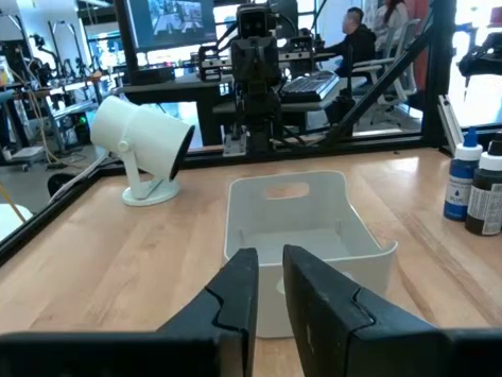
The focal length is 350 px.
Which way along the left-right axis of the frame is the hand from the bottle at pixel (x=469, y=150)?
Left.
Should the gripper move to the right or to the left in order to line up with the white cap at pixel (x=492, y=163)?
Right.
